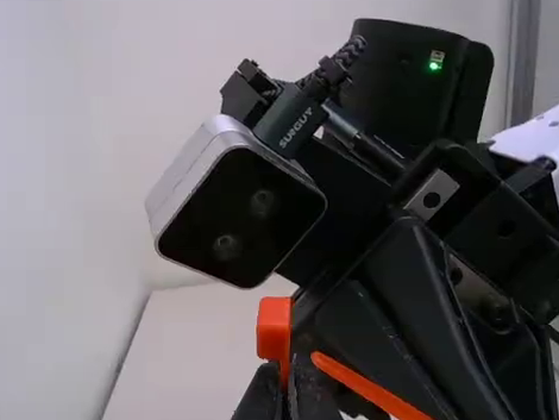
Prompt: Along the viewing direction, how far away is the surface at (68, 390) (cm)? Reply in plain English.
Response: Looking through the camera, the surface at (68, 390) is about 64.6 cm away.

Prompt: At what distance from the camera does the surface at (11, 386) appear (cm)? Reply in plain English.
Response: The distance from the camera to the surface at (11, 386) is 52.9 cm.

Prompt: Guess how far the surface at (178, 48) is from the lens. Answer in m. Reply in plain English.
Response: The surface at (178, 48) appears at a camera distance of 0.850 m.

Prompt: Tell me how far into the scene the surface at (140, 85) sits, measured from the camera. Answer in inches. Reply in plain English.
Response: Along the camera's viewing axis, the surface at (140, 85) is 34.3 in out.

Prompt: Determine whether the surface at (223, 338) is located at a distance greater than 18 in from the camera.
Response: Yes

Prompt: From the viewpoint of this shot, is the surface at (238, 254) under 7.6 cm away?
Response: No

